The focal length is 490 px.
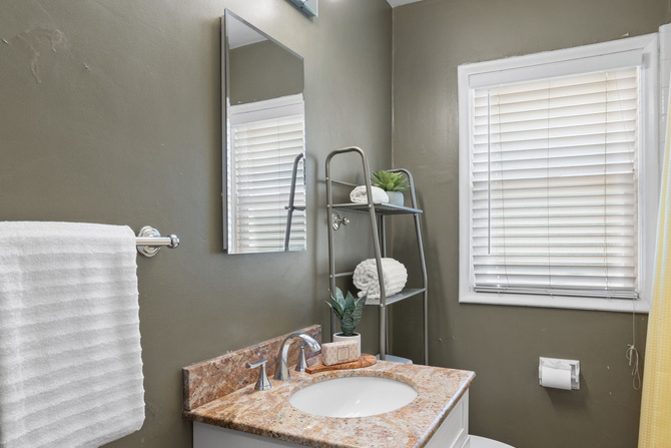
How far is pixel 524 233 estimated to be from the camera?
2176mm

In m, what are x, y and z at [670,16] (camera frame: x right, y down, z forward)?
(1.32, -0.81, 1.92)

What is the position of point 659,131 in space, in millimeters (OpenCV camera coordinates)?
(1283, -363, 1928)

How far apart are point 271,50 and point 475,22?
1.22 metres

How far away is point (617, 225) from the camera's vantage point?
79.4 inches

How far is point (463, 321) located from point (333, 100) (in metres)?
1.16

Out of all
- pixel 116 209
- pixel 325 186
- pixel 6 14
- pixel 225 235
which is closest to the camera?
pixel 6 14

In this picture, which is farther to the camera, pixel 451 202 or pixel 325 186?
pixel 451 202

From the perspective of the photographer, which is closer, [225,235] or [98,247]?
[98,247]

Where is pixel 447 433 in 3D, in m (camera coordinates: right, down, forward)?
(0.29, 0.54, 1.25)

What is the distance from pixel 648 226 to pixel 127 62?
1952 millimetres

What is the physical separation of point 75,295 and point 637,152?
207 centimetres

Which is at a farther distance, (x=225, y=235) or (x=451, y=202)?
(x=451, y=202)

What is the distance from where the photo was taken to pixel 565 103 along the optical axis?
211cm

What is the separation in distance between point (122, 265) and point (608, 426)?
203 cm

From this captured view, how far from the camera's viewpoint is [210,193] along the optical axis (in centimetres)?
127

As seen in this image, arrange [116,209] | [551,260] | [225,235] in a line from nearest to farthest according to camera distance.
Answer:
[116,209] → [225,235] → [551,260]

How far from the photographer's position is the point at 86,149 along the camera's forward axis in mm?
972

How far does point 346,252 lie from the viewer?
1951 mm

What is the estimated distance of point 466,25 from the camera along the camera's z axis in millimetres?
2295

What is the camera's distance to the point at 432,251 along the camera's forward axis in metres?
2.34

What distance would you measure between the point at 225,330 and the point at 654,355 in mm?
1482

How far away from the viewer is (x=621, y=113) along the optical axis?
2024 millimetres
